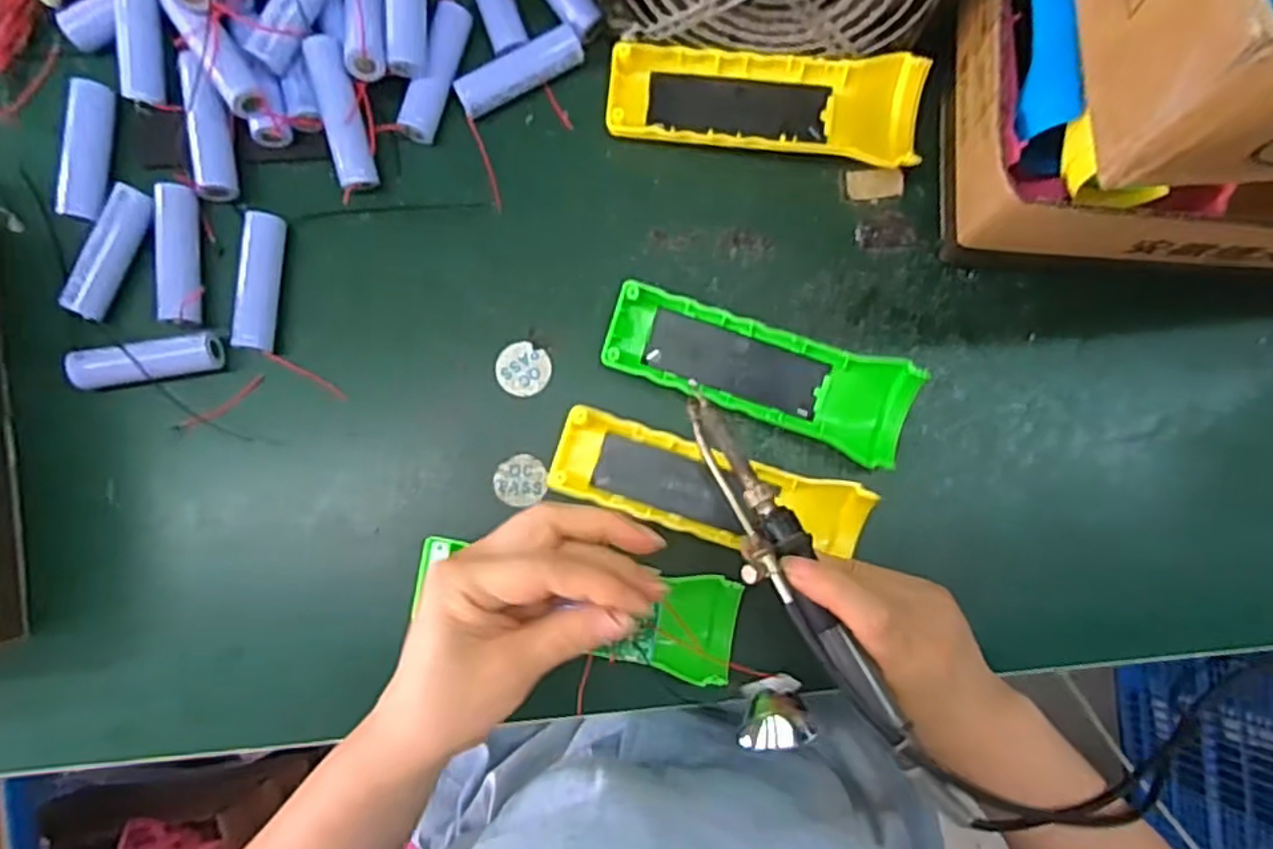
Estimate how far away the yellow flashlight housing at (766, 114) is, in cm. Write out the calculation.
Opposite edges: (608, 77), (919, 114)
Actual span: about 15.8 cm
Span in the image = sqrt((919 - 608)^2 + (114 - 77)^2) = 313 px
Focal length: about 770 px
Distance from the camera = focal length * actual span / span in the image = 770 * 15.8 / 313 = 38.9 cm
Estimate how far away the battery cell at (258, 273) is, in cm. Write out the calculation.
Opposite edges: (267, 212), (251, 351)
Actual span: about 6.8 cm
Span in the image = sqrt((267 - 251)^2 + (351 - 212)^2) = 140 px
Distance from the camera = focal length * actual span / span in the image = 770 * 6.8 / 140 = 37.4 cm
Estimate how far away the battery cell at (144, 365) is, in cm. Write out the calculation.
Opposite edges: (64, 375), (224, 350)
Actual span: about 7.9 cm
Span in the image = sqrt((224 - 64)^2 + (375 - 350)^2) = 162 px
Distance from the camera = focal length * actual span / span in the image = 770 * 7.9 / 162 = 37.5 cm
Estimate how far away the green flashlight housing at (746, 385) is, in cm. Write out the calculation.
Opposite edges: (612, 311), (906, 422)
Actual span: about 15.7 cm
Span in the image = sqrt((906 - 612)^2 + (422 - 311)^2) = 314 px
Distance from the camera = focal length * actual span / span in the image = 770 * 15.7 / 314 = 38.5 cm
